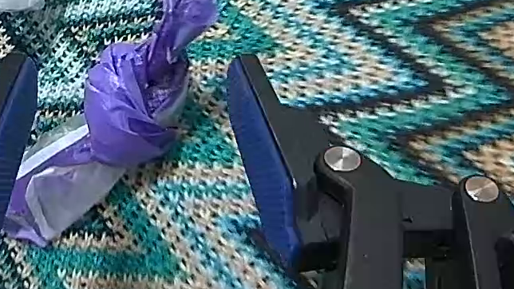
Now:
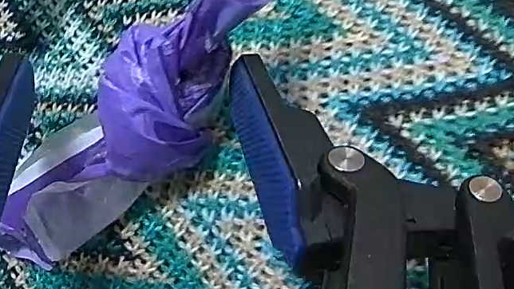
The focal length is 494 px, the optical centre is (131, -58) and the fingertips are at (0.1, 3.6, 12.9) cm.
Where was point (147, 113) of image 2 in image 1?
[122, 110]
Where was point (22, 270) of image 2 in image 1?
[20, 249]
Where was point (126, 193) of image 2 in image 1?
[106, 178]
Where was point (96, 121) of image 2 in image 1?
[82, 120]
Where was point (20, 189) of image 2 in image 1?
[21, 178]
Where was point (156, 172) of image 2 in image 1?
[130, 161]
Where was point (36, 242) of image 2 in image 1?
[33, 221]
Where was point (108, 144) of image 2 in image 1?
[92, 136]
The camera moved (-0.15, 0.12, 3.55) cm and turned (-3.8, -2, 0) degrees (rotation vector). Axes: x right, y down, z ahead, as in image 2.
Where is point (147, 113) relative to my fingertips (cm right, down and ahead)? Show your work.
Same point in image 1: (122, 110)
Lens distortion: small
Without the rotation = (122, 110) rotated by (3.8, 2, 0) degrees = (139, 74)
Disparity in y = 74 - 113 = -39 px
Pixels from centre = 74 - (-58) = 132 px
Depth = (focal length * move down - pixels from centre * move ahead) / disparity = (494 * 0.12 - 132 * 3.55) / (-39) = (59.28 - 468.6) / (-39) = -409.32 / (-39) = 10.5 cm
Right of the camera ≈ 0.4 cm
Down from the camera ≈ 3.8 cm
Offset = (right, down, depth) - fingertips = (0.4, 3.8, 10.5) - (0.1, 3.6, 12.9) = (0.3, 0.2, -2.4) cm
Would the fingertips close on that exact spot? yes
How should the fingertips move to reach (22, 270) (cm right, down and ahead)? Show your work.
Same point in image 1: (20, 249)
Lens distortion: significant, but it mostly cancels in the depth
Without the rotation = (20, 249) rotated by (3.8, 2, 0) degrees = (42, 203)
Disparity in y = 203 - 270 = -67 px
Pixels from centre = 203 - (-58) = 261 px
Depth = (focal length * move down - pixels from centre * move ahead) / disparity = (494 * 0.12 - 261 * 3.55) / (-67) = (59.28 - 926.55) / (-67) = -867.27 / (-67) = 12.9 cm
Right of the camera ≈ -3.5 cm
Down from the camera ≈ 10.4 cm
Offset = (right, down, depth) - fingertips = (-3.5, 10.4, 12.9) - (0.1, 3.6, 12.9) = (-3.6, 6.8, 0.0) cm
Would the fingertips close on that exact spot? no
